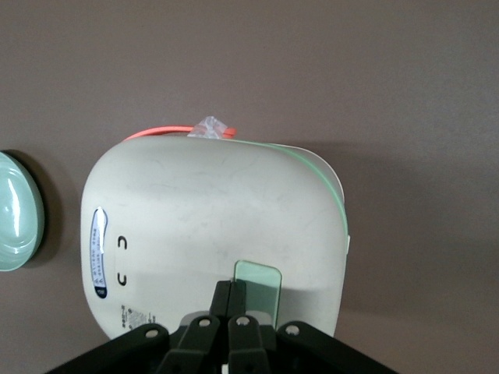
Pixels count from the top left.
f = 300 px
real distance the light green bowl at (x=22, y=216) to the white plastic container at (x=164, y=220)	44 centimeters
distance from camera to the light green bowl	46 centimeters
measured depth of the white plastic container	16 centimeters
